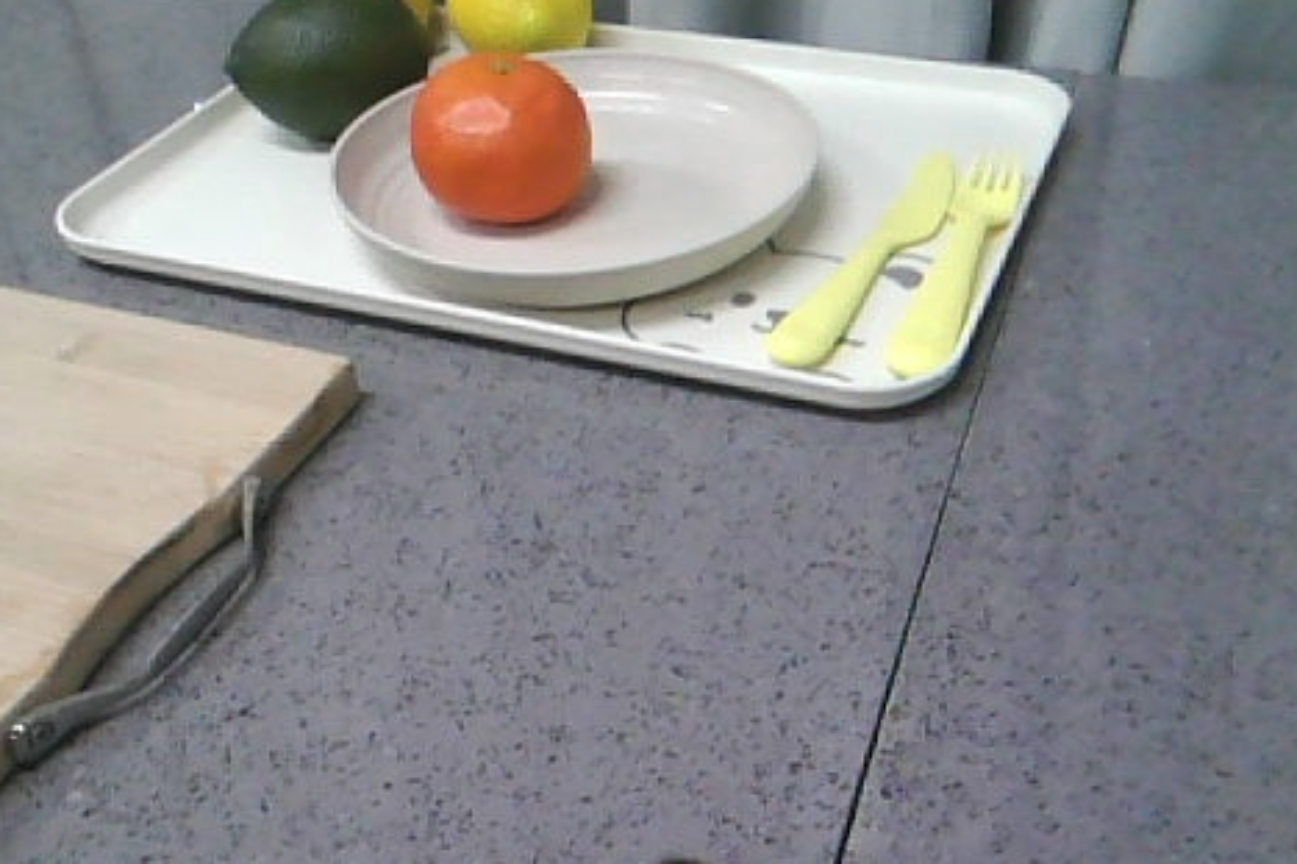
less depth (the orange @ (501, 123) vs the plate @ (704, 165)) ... orange
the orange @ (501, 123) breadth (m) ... 0.068
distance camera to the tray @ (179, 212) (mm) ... 583
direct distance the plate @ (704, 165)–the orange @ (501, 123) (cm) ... 11.3
